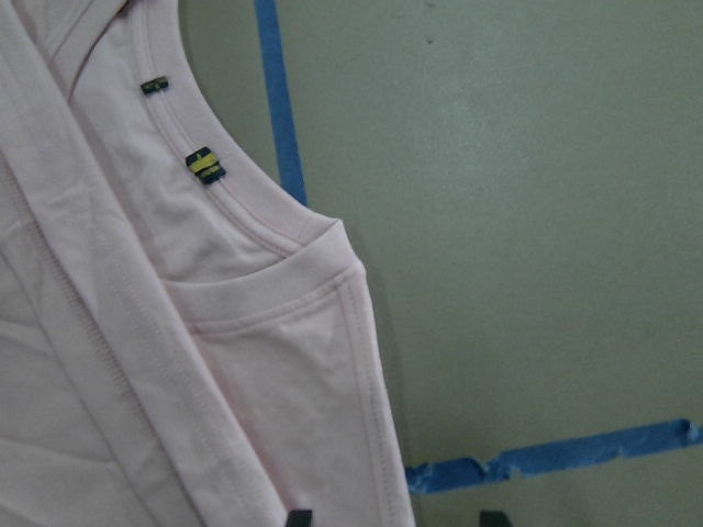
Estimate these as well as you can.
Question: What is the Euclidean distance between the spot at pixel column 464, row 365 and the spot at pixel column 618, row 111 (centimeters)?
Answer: 13.2 cm

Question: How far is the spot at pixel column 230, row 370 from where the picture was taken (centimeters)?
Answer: 19.7 cm

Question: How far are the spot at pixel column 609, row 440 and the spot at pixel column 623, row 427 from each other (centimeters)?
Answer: 0.7 cm

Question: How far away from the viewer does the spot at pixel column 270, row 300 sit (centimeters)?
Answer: 20.4 cm

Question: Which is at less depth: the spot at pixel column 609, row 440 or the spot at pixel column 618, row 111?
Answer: the spot at pixel column 609, row 440

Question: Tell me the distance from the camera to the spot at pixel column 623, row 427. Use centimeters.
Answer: 18.5 cm

